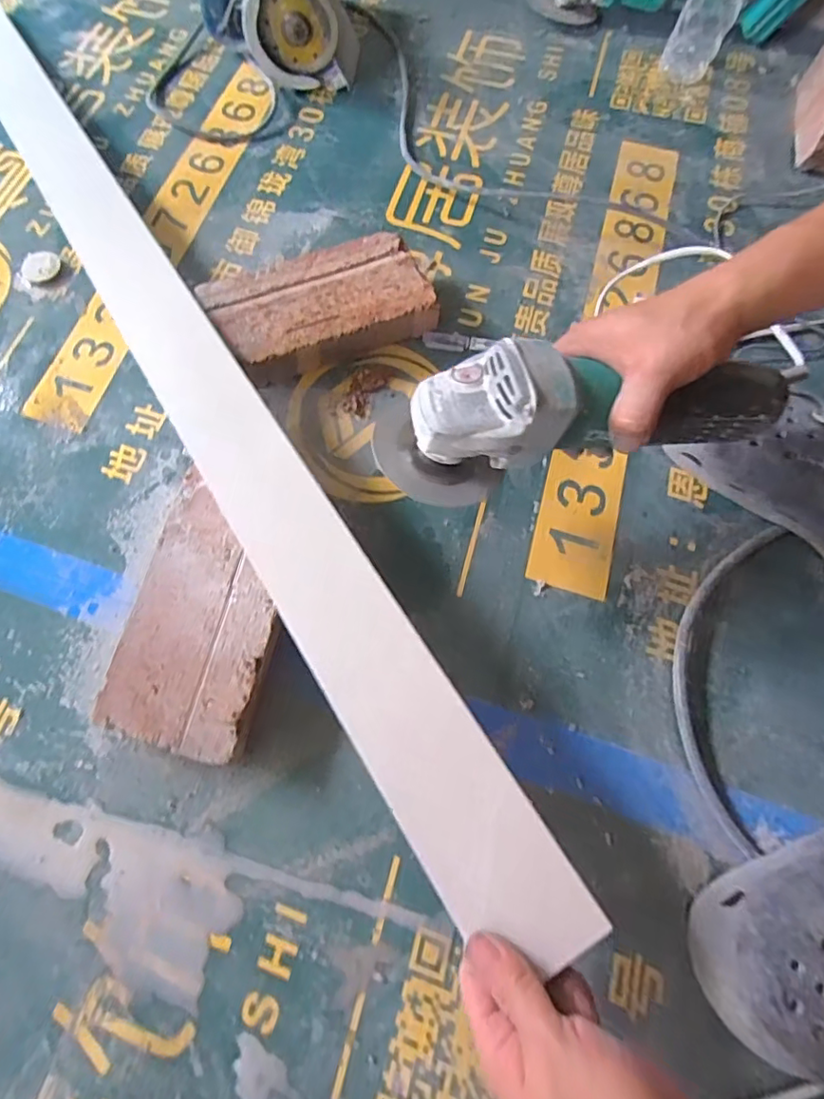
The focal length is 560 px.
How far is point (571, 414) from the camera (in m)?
0.339
